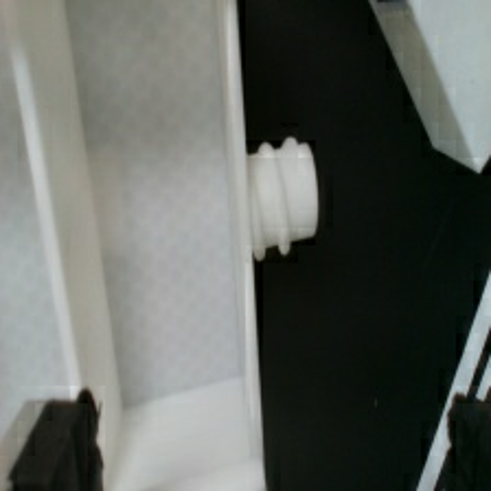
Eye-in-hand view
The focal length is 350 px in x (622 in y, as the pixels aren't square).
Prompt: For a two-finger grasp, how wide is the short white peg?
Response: Around 0.024 m.

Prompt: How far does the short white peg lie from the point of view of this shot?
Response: Around 0.123 m.

